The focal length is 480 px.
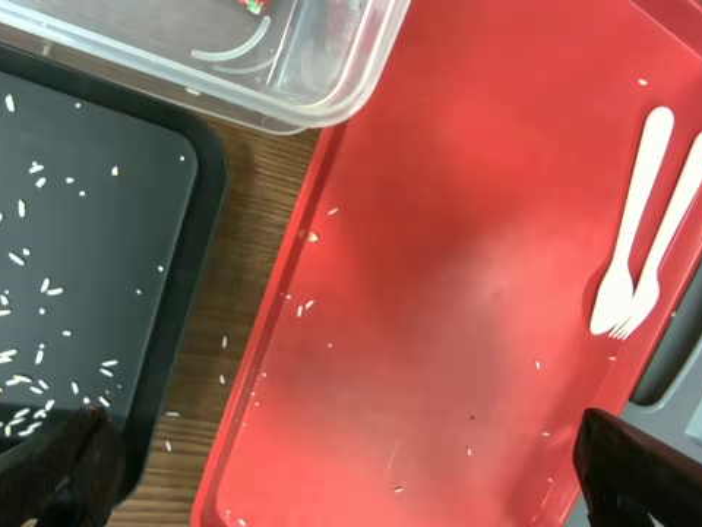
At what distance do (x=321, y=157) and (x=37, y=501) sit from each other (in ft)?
0.621

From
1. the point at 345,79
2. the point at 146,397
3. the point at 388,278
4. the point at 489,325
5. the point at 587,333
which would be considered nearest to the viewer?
the point at 345,79

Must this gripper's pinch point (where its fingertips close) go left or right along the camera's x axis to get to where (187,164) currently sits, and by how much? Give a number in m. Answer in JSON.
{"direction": "left", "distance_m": 0.075}

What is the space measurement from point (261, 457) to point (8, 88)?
0.224 m

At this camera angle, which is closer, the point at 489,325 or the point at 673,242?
the point at 489,325

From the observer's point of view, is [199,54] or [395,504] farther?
[395,504]

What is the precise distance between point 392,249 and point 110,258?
145mm

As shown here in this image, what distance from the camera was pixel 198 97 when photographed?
0.699ft

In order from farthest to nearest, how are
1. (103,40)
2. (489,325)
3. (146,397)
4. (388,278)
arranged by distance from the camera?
1. (489,325)
2. (388,278)
3. (146,397)
4. (103,40)

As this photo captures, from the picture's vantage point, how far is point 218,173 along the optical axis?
22.2cm

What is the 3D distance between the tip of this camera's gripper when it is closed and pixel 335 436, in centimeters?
21.3

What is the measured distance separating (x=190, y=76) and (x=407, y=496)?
0.968ft

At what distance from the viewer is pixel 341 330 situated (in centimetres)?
27.4

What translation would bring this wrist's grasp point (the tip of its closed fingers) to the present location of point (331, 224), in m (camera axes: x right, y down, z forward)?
(-0.009, -0.055, 0.159)

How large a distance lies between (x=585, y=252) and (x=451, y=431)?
0.153 meters

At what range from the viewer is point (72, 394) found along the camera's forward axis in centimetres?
23.2

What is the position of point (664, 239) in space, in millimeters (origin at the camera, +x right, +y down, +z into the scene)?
(225, -17, 339)

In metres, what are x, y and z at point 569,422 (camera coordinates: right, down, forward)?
(0.170, 0.124, 0.369)

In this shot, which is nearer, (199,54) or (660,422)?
(199,54)

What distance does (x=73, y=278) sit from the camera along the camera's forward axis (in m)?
0.218

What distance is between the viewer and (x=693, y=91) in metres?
0.314

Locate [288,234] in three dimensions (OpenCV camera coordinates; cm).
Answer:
(-3.2, -1.5, 24.4)

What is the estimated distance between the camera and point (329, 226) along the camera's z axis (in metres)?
0.254

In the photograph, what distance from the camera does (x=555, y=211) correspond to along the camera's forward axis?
0.996 ft

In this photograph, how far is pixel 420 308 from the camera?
28.9cm

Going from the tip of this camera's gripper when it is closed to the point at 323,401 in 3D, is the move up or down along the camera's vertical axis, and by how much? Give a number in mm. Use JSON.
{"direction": "down", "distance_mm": 49}

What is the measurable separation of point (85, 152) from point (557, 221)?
0.270 m
